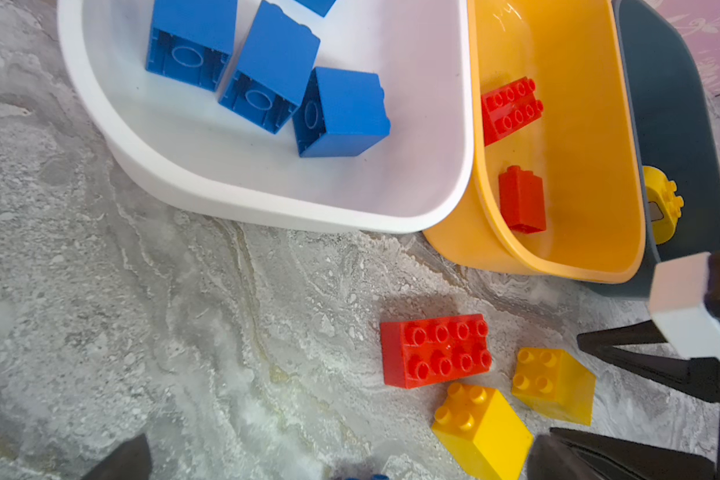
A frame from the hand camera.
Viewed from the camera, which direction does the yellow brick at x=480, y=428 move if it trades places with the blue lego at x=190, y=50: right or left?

left

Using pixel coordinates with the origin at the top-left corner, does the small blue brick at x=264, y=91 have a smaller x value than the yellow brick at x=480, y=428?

yes

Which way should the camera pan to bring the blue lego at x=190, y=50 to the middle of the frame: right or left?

left

